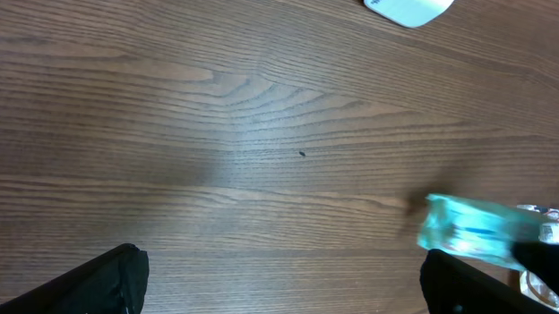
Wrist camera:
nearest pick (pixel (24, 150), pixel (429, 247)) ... pixel (24, 150)
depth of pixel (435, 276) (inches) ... 3
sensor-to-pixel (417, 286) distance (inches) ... 17
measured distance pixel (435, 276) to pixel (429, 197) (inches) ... 13
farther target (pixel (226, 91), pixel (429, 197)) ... pixel (429, 197)
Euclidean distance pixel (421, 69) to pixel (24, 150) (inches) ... 18
